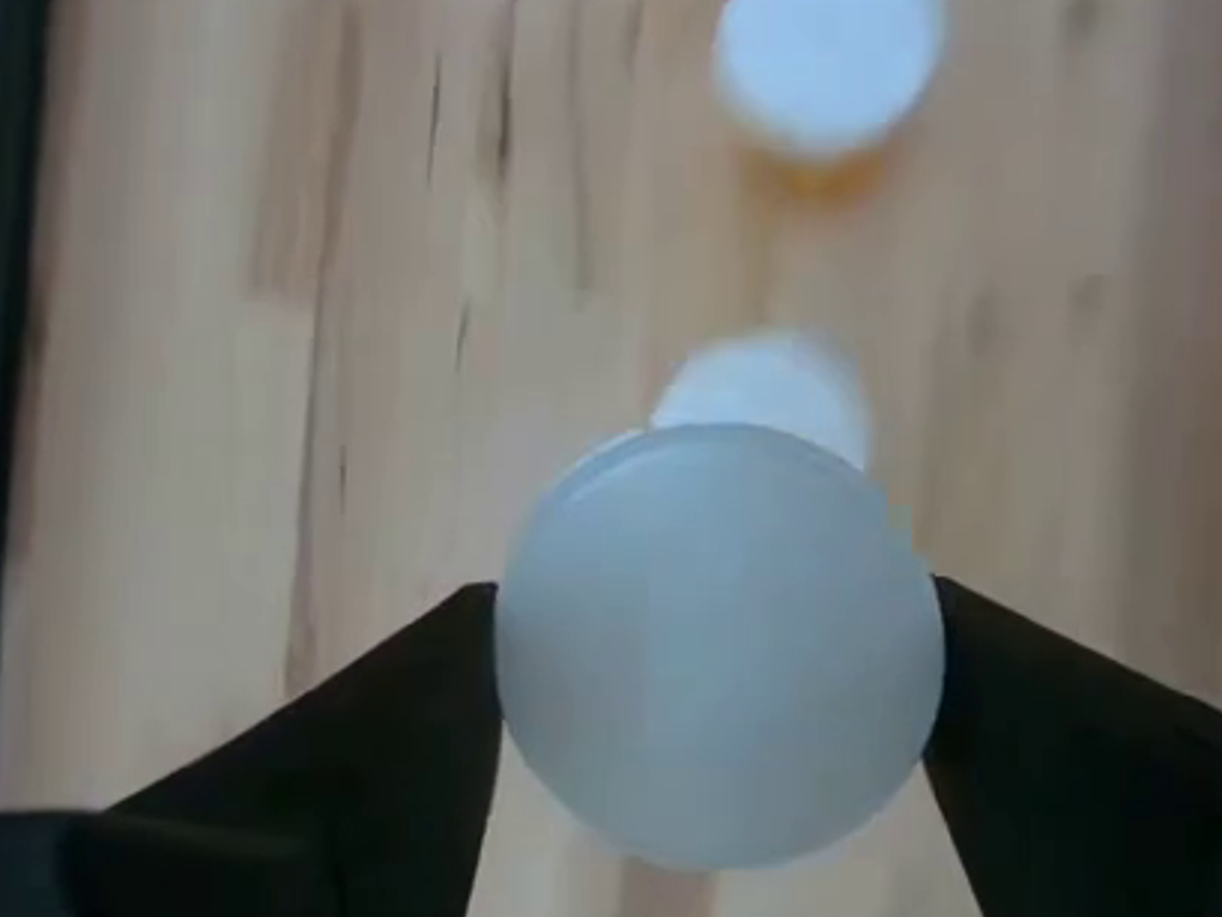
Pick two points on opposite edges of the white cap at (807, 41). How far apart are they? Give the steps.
Real size: about 4.5 cm
Edges: (718, 41), (942, 41)
Size in pixels = 942 - 718 = 224 px
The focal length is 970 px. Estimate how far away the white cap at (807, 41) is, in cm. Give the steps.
Distance from the camera = focal length * real size / size in pixels = 970 * 4.5 / 224 = 19.5 cm
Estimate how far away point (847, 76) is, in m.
0.196
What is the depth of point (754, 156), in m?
0.265
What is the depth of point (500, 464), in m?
0.274
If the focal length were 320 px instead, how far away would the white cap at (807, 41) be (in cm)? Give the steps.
Distance from the camera = focal length * real size / size in pixels = 320 * 4.5 / 224 = 6.4 cm
